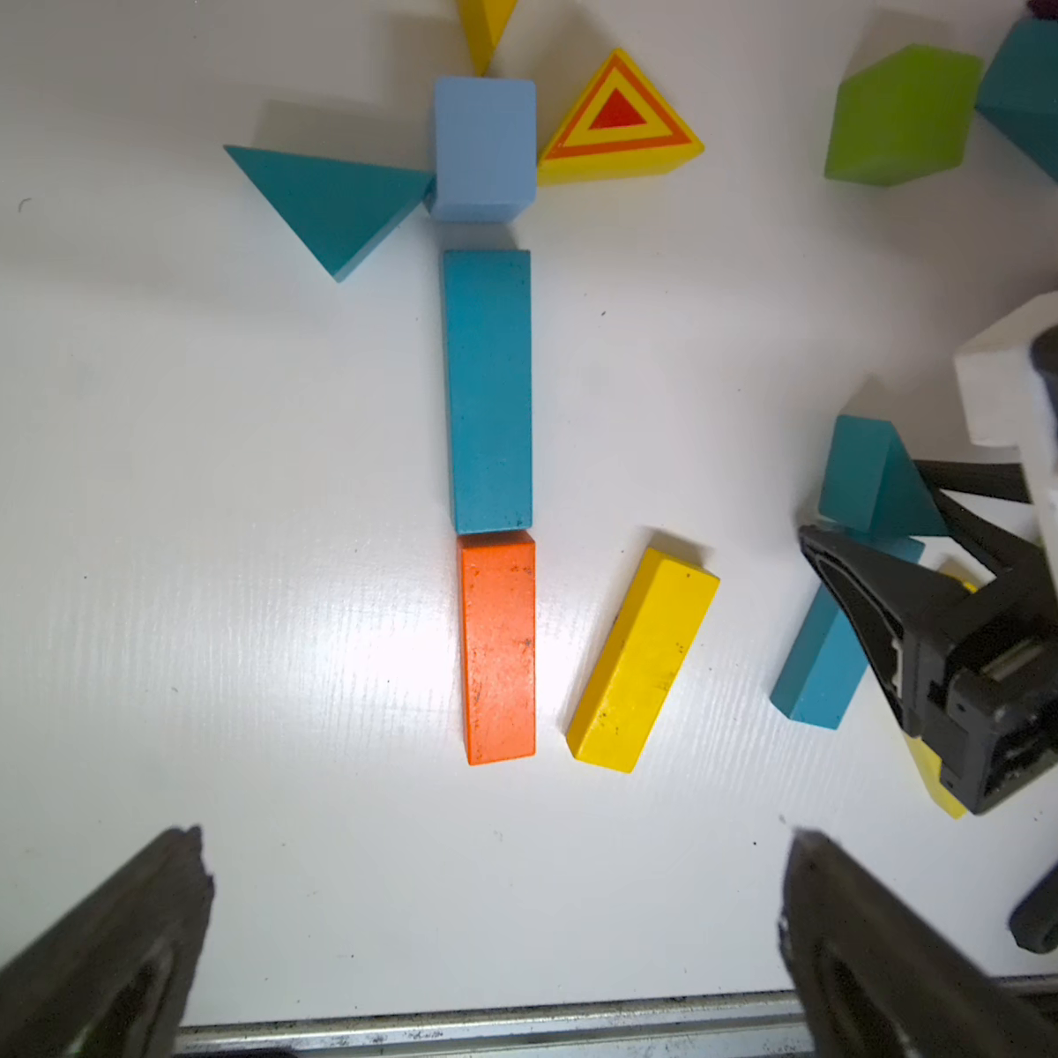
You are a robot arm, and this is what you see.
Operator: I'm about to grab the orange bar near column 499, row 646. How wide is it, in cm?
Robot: about 3.0 centimetres
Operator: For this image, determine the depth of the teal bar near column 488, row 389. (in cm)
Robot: about 20.4 centimetres
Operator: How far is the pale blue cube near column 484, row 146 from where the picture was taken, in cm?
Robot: about 17.0 centimetres
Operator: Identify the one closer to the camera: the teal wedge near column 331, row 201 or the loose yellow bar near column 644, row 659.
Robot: the teal wedge
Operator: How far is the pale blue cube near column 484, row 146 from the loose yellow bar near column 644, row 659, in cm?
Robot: about 18.5 centimetres
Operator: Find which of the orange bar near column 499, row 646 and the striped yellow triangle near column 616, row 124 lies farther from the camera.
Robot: the orange bar
